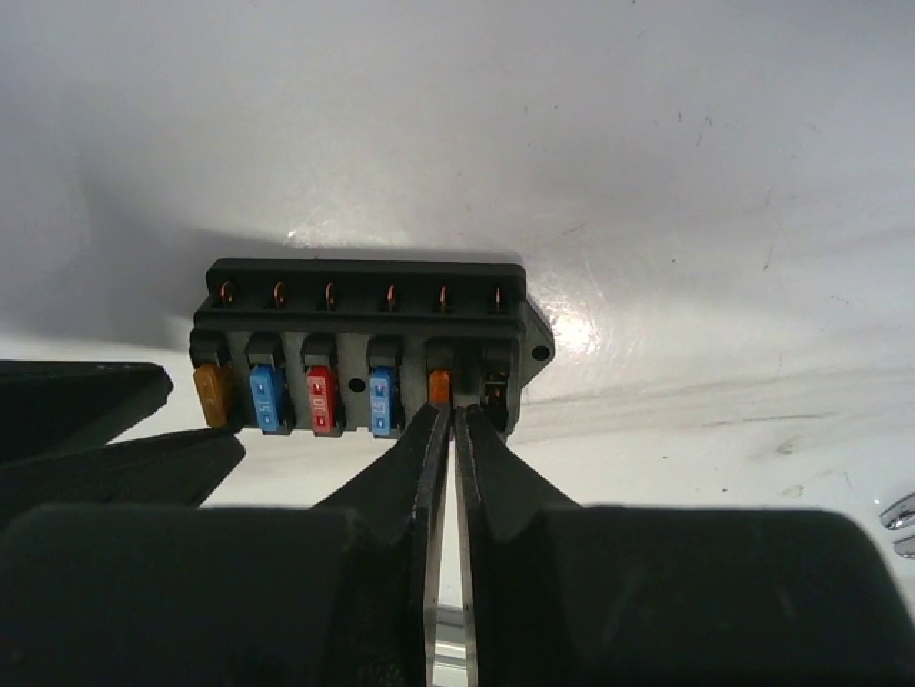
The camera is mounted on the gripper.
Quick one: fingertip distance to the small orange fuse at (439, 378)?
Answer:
Close to 10 mm.
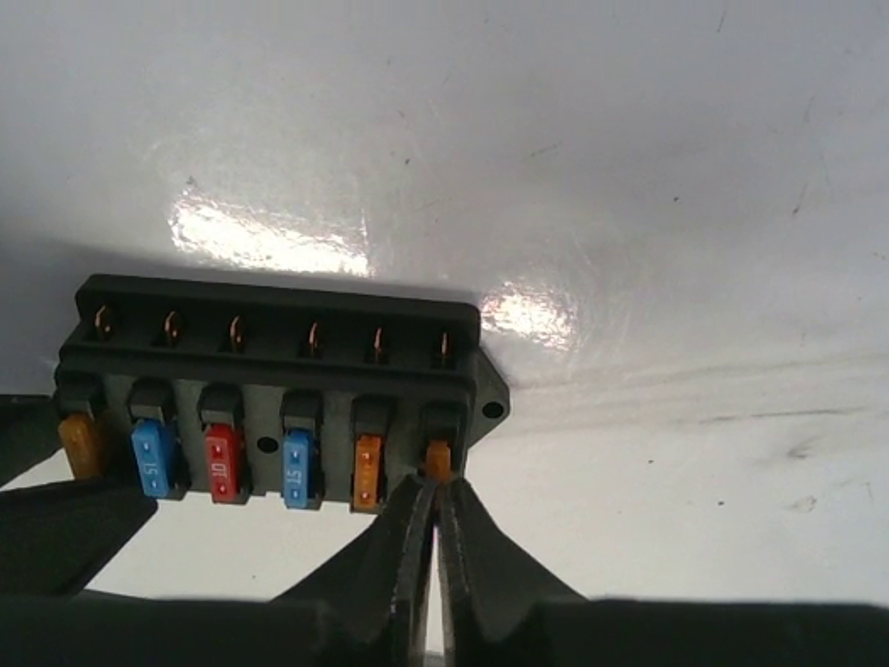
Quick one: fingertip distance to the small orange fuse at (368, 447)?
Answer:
Close to 15 mm.
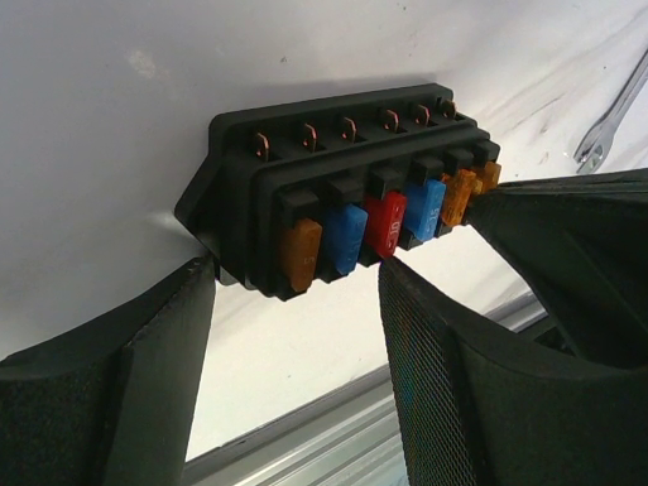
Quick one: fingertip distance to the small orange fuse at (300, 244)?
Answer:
Close to 32 mm.
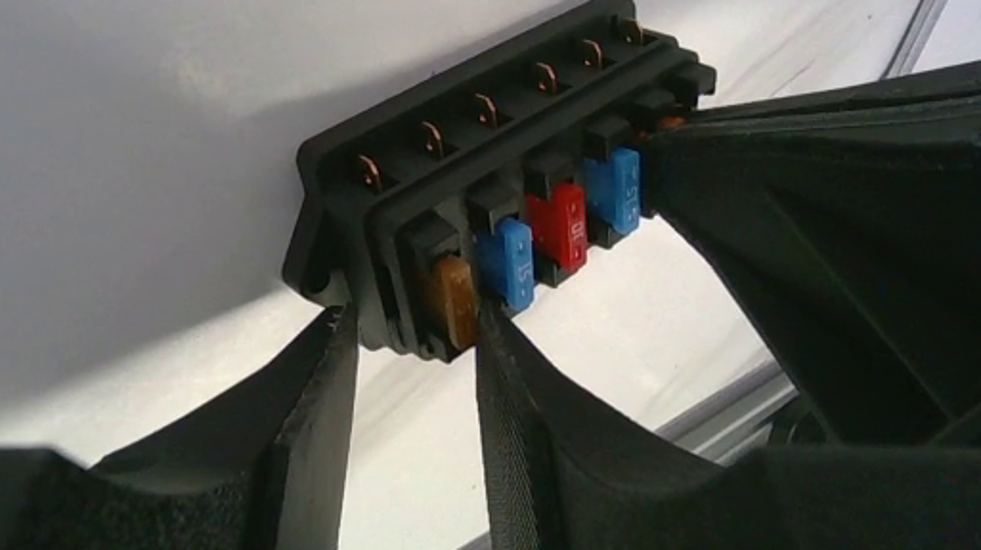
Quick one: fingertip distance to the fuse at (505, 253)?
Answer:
Close to 27 mm.
